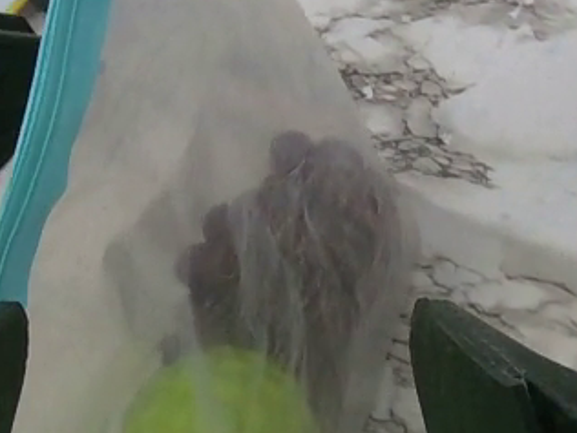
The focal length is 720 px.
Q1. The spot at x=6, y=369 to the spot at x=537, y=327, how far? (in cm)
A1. Approximately 26.4 centimeters.

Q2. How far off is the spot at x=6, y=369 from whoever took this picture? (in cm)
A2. That's 13.2 centimeters.

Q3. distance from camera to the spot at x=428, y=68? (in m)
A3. Maybe 0.398 meters.

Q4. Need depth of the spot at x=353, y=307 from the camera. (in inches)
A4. Its depth is about 14.1 inches.

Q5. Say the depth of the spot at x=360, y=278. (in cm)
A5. Looks like 36.2 centimeters.

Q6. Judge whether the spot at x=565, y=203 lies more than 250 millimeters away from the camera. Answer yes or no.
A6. Yes

